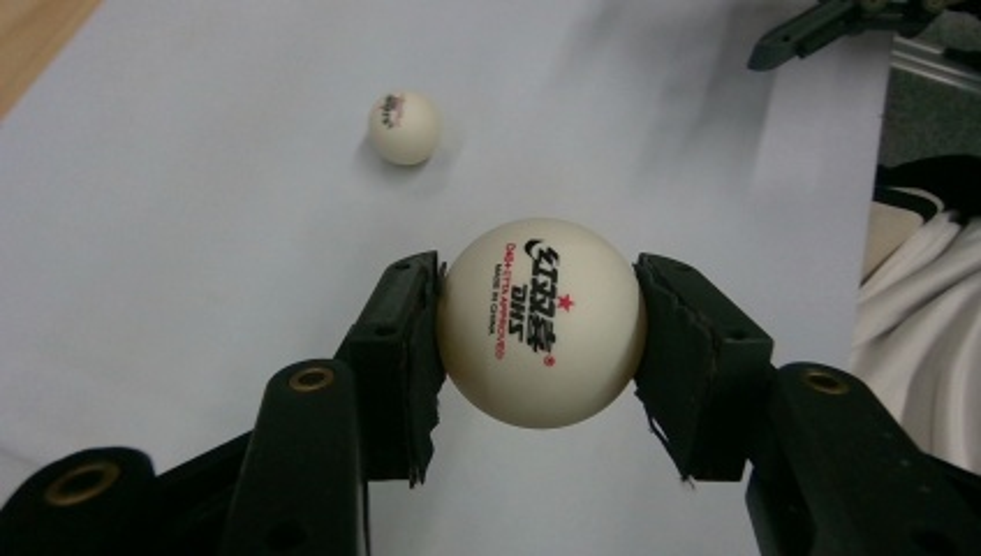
[request] How wide must the gripper open to fit around the ping-pong ball at (403,121)? Answer in centimetres. Answer in JSON.
[reply] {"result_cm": 3.8}
[request] If I'm looking through this camera, how far away is the ping-pong ball at (403,121)? Answer in centimetres. Answer in JSON.
[reply] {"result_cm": 25.8}
